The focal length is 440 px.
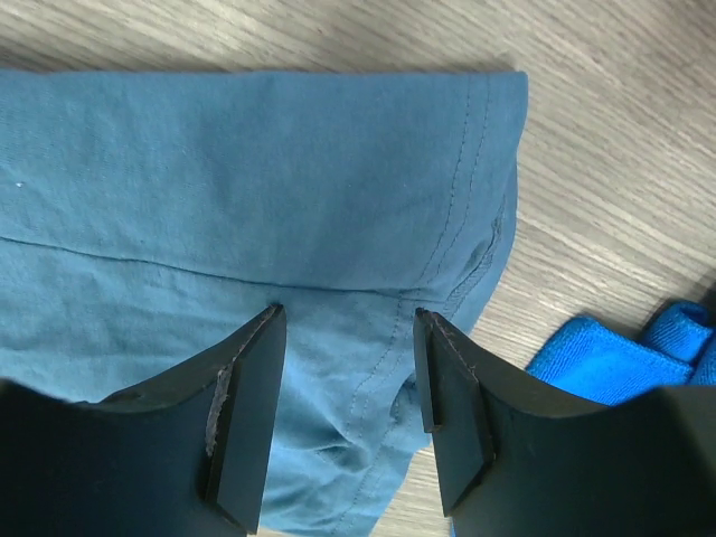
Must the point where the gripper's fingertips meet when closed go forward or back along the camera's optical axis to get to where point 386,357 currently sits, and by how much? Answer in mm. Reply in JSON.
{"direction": "forward", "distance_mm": 24}

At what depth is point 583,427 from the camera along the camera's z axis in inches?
1.75

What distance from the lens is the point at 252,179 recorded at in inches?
5.16

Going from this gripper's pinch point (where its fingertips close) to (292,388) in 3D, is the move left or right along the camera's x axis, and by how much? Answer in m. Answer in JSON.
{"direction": "left", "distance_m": 0.025}

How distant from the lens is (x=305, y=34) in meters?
0.13

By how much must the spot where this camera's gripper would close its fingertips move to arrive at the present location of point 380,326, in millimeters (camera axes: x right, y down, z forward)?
(11, 4, 17)

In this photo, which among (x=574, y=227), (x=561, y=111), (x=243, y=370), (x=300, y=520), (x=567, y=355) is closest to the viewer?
(x=243, y=370)

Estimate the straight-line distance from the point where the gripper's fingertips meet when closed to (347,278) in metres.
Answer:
0.01

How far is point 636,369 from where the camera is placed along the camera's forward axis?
7.92 inches

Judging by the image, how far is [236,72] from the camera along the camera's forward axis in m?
0.13

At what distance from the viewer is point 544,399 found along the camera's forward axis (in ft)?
0.24

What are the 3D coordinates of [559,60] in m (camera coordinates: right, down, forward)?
(0.066, -0.068, 0.142)

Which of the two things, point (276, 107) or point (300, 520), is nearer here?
point (276, 107)

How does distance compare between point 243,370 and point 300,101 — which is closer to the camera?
point 243,370

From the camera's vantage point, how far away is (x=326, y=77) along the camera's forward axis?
12.5 cm

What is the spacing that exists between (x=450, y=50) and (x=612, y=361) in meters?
0.16

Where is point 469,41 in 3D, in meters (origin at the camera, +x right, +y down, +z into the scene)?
(0.034, -0.071, 0.137)

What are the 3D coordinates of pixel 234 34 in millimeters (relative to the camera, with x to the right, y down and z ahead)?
(-37, -69, 128)

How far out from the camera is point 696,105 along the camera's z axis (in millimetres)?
155

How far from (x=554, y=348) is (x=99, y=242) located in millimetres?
187

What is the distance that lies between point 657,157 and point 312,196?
0.13 metres

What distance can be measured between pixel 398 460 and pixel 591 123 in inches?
6.65

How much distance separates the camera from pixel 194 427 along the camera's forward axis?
0.07 m

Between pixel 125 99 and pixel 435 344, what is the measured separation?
0.352 feet

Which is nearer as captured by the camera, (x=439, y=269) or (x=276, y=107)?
(x=276, y=107)

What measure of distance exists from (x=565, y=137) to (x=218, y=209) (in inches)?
4.81

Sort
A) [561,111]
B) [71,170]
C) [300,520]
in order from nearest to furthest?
[71,170] → [561,111] → [300,520]
